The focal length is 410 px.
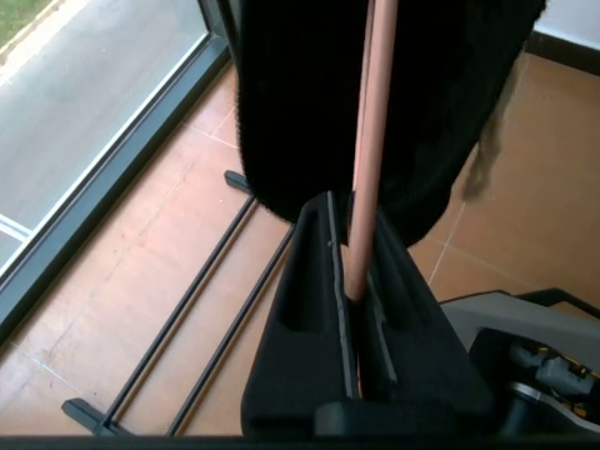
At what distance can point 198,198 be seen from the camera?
126.7cm

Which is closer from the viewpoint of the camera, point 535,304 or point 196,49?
point 535,304

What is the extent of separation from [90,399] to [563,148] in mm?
1555

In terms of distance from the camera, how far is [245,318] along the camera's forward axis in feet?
3.618

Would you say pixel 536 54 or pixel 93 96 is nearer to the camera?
pixel 93 96

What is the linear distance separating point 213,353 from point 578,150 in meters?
1.260

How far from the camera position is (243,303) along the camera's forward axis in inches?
44.16

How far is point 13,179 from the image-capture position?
1.071m

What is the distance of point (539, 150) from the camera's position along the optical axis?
126.9 centimetres

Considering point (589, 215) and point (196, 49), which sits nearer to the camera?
point (589, 215)

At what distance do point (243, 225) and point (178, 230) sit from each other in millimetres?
196

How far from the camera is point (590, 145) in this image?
1.260m

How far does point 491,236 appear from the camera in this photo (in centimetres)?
116.7

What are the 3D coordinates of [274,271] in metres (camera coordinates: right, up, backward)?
(-0.071, -0.132, -1.151)

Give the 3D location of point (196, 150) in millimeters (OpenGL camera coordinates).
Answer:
(-335, 243, -1342)

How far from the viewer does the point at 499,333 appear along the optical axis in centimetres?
81.2

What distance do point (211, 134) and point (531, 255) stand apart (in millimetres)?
1053

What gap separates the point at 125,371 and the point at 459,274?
93.8cm

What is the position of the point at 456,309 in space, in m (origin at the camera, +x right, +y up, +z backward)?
(0.327, -0.176, -0.837)

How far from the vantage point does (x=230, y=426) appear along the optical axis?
100.2 centimetres

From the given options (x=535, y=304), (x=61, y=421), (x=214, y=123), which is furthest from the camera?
(x=214, y=123)

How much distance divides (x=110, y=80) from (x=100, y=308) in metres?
0.658

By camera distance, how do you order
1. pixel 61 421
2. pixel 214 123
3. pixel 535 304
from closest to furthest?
pixel 535 304
pixel 61 421
pixel 214 123
